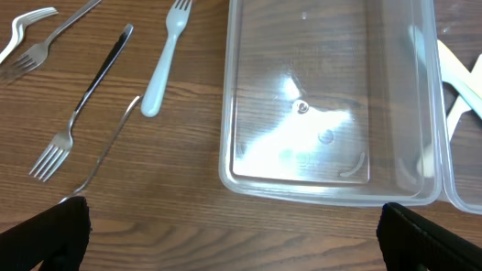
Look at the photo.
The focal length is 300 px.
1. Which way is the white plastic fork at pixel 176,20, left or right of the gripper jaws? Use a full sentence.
The side of the gripper that the white plastic fork at pixel 176,20 is on is the left.
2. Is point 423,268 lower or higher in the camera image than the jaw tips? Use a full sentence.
Point 423,268 is lower in the camera image.
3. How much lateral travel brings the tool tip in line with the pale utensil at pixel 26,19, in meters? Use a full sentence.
Seen from the wrist camera, the pale utensil at pixel 26,19 is offset from the fingertips by 0.257 m left.
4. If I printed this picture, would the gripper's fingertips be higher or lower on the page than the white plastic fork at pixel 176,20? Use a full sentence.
In the picture, the gripper's fingertips appear lower than the white plastic fork at pixel 176,20.
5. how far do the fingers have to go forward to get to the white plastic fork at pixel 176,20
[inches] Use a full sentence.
The white plastic fork at pixel 176,20 lies ahead of the gripper tips, along the gripper axis, by 12.1 in.
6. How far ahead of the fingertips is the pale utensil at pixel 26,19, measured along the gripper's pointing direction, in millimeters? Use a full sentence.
The along-axis distance from the fingertips to the pale utensil at pixel 26,19 works out to 299 mm.
